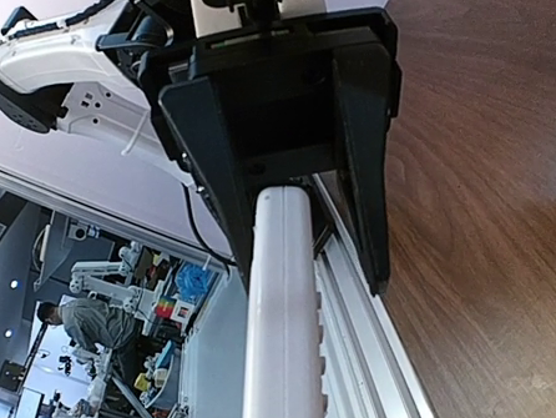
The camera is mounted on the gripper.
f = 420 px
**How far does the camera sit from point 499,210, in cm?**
Looks like 26.4 centimeters.

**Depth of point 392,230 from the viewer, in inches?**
Depth: 14.9 inches.

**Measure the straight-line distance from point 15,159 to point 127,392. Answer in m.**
I'd say 3.072 meters.

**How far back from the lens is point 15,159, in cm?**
That's 69.7 centimeters.

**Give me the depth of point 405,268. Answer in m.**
Maybe 0.339 meters.

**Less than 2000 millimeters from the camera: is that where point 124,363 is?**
no

